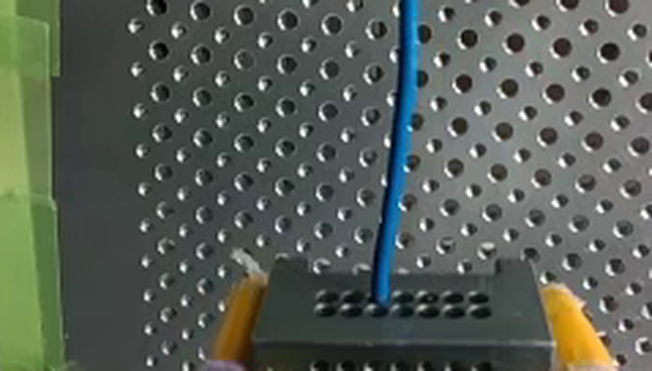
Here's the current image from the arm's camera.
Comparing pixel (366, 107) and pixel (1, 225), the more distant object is pixel (1, 225).
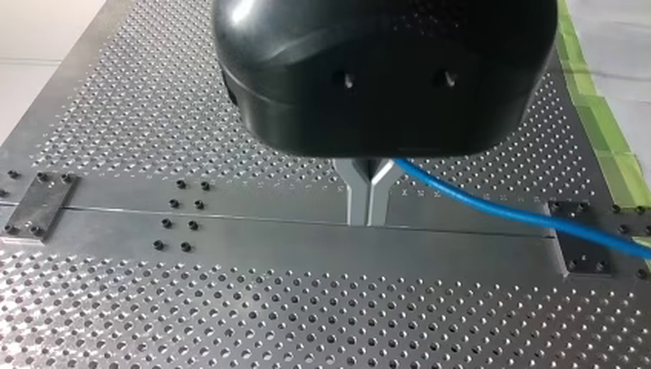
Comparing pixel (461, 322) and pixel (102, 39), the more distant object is pixel (102, 39).
